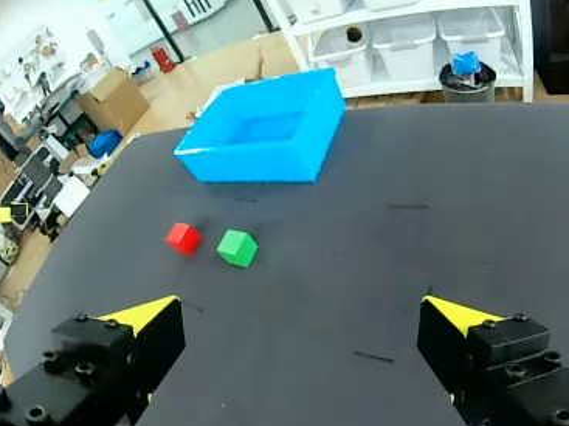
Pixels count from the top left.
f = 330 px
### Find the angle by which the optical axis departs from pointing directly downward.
about 47°

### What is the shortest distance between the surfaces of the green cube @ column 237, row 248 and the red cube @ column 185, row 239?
about 6.9cm

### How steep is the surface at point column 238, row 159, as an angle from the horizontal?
about 89°

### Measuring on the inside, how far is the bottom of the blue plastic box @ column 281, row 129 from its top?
about 7.0cm

